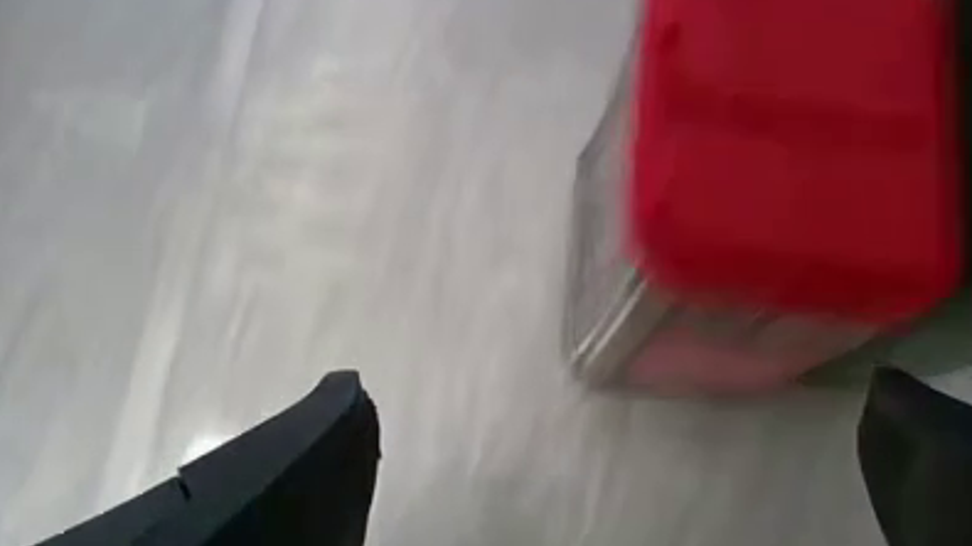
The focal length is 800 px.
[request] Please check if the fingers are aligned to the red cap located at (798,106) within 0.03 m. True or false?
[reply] False.
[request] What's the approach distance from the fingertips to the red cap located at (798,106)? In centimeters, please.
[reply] 1.5 cm.
